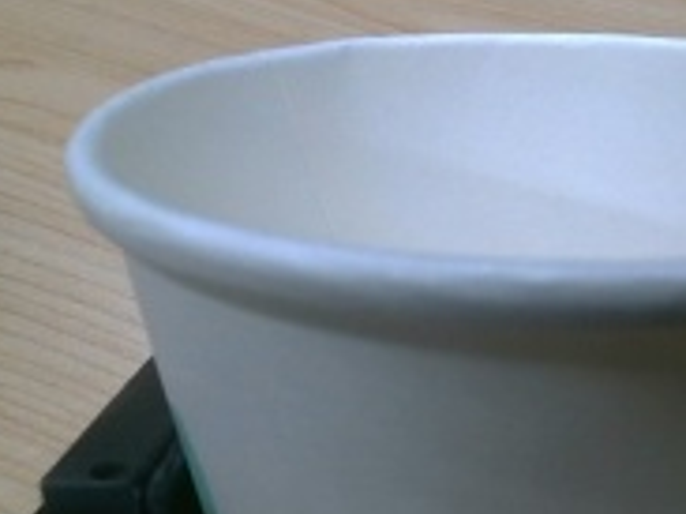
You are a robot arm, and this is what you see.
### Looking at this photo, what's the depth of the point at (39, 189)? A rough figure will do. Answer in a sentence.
Along the camera's viewing axis, the point at (39, 189) is 0.20 m out.

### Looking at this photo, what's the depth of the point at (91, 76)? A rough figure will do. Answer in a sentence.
Along the camera's viewing axis, the point at (91, 76) is 0.23 m out.

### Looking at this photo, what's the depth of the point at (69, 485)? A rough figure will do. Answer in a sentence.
Along the camera's viewing axis, the point at (69, 485) is 0.07 m out.

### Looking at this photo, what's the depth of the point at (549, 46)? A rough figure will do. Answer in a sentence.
Along the camera's viewing axis, the point at (549, 46) is 0.09 m out.

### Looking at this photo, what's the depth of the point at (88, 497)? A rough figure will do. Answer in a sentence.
Along the camera's viewing axis, the point at (88, 497) is 0.07 m out.

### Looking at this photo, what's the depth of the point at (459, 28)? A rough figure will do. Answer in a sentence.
Along the camera's viewing axis, the point at (459, 28) is 0.22 m out.

